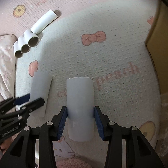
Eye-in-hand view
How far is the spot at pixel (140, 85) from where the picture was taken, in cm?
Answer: 11.0cm
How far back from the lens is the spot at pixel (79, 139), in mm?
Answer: 96mm
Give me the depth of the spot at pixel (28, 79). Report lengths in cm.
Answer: 20.0cm
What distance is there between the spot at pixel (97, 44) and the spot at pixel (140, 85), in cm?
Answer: 10.9cm
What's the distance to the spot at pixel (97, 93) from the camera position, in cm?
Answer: 13.4cm
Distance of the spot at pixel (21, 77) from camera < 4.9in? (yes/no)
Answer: No
